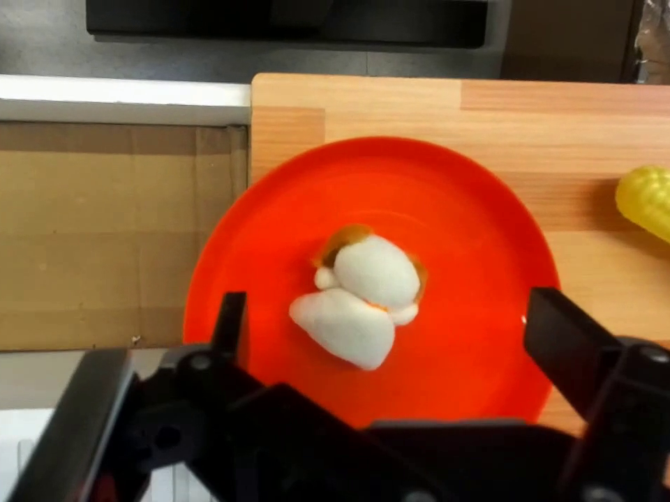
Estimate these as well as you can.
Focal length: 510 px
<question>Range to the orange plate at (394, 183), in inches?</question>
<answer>approx. 10.5 in</answer>
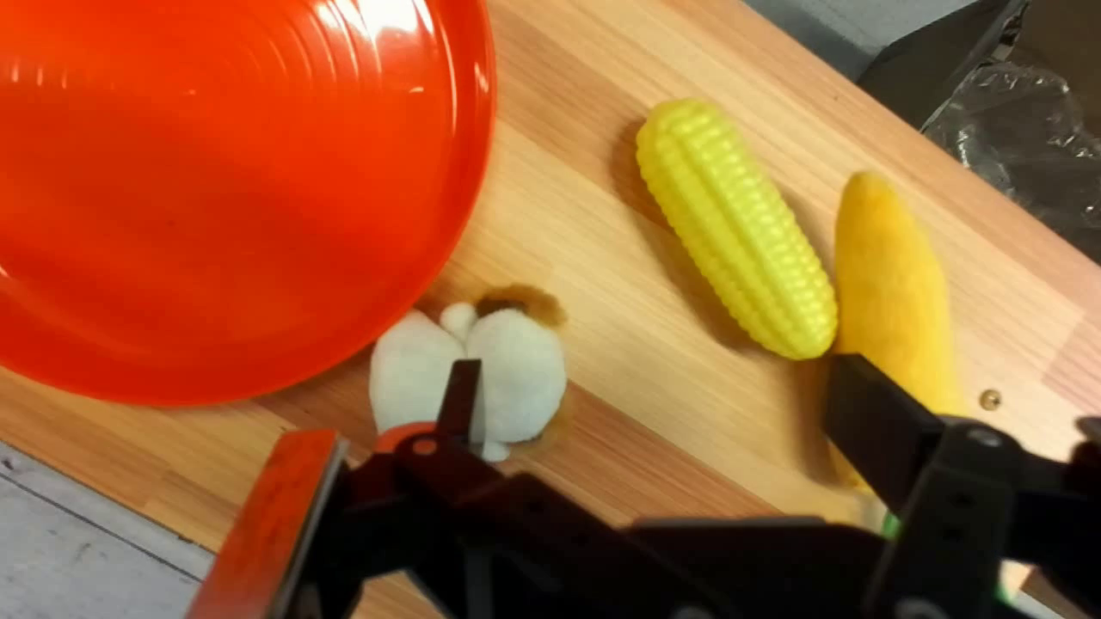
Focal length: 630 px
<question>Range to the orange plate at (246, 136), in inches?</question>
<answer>approx. 8.0 in</answer>
